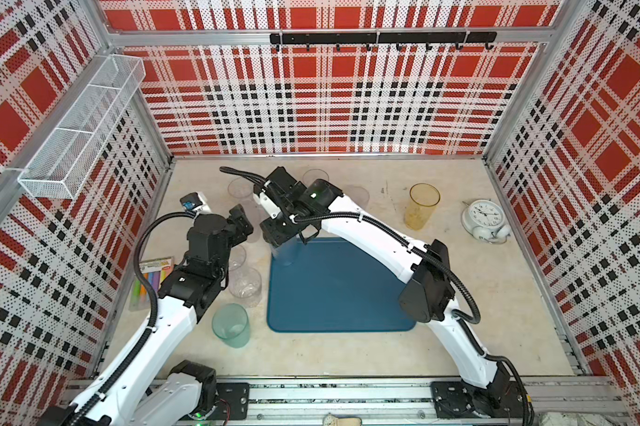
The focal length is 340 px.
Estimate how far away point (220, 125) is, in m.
1.185
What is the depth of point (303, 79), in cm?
104.5
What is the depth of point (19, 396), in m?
0.655
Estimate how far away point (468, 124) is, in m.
1.183
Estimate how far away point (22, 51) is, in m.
0.666
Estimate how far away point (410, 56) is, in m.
0.986
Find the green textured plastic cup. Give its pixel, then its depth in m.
(231, 326), 0.849 m
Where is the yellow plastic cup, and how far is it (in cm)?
(422, 201), 93.3 cm
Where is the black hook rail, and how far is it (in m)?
(305, 38), 0.897 m
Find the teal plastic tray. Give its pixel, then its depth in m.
(314, 285), 0.911 m
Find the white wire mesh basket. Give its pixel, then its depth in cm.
(68, 156), 71.5 cm
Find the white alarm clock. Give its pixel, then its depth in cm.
(483, 219), 100.9 cm
